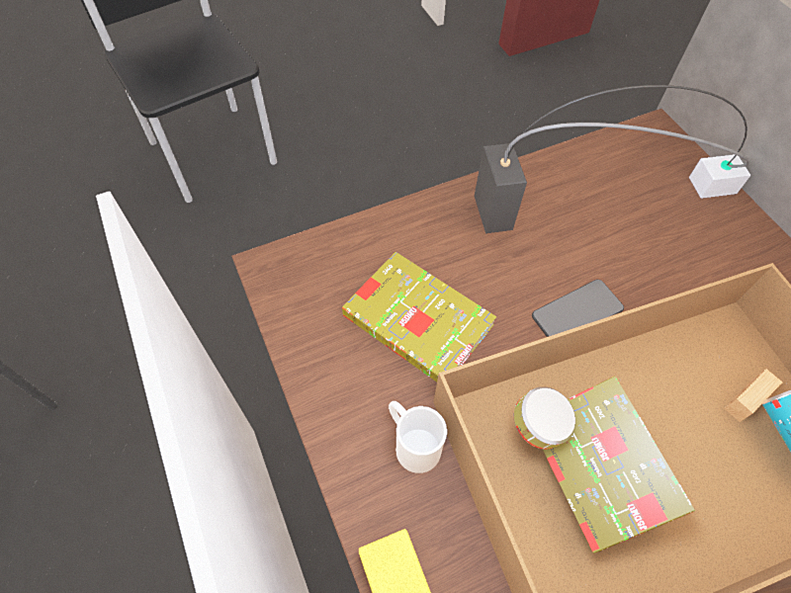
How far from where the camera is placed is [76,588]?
1.63 m

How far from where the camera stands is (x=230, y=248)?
7.324ft

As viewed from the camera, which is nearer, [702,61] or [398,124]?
[702,61]

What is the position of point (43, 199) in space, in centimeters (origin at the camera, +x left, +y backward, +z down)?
(140.6, -234.7, -39.0)

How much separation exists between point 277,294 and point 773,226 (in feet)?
3.23

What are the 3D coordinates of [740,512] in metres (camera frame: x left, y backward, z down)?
(-0.519, -0.883, 0.325)

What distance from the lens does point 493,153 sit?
1.07 metres

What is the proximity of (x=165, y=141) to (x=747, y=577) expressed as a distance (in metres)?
2.04

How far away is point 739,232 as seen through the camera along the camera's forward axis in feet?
3.81

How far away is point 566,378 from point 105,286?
1776 millimetres

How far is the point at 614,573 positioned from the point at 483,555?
187 millimetres

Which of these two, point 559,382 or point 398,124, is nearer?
point 559,382

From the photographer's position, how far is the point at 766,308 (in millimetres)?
1012

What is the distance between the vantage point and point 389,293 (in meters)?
1.05

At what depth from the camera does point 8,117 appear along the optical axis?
2.59m

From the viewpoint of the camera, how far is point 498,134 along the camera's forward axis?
8.419 feet

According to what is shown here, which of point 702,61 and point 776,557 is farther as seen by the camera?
point 702,61

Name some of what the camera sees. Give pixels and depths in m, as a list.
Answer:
- book (418, 316): 1.022 m
- box (614, 470): 0.826 m
